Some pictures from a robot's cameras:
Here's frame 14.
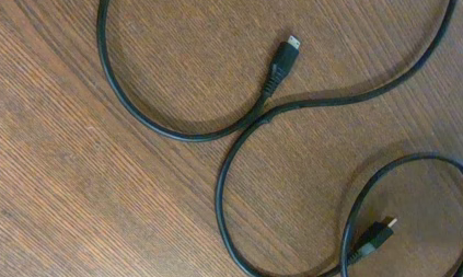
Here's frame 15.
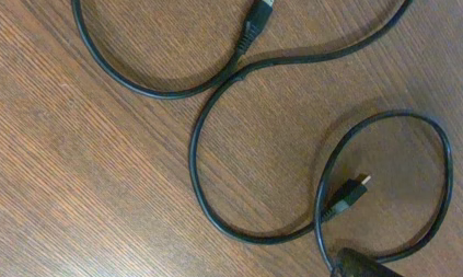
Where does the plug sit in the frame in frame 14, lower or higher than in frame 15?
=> lower
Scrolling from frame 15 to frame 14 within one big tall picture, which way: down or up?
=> up
